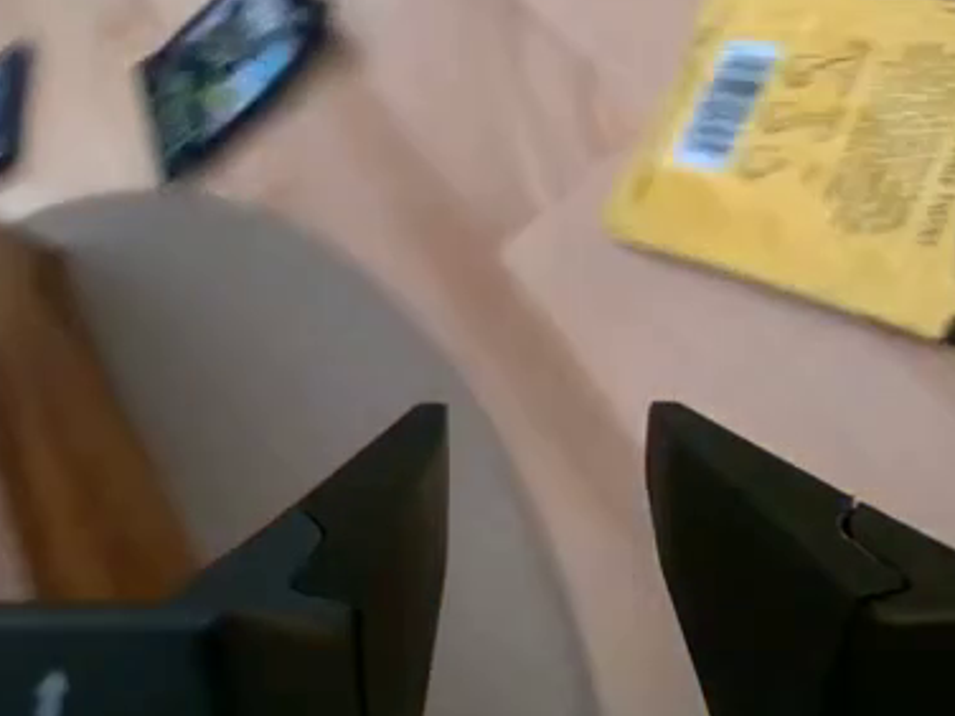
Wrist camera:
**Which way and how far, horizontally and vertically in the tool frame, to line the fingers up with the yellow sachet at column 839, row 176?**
You'd move 5.8 centimetres right and 2.5 centimetres up.

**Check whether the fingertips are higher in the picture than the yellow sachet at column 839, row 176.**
No.

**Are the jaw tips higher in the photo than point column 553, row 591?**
Yes.

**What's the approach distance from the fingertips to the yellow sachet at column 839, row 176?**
The yellow sachet at column 839, row 176: 5.6 centimetres.

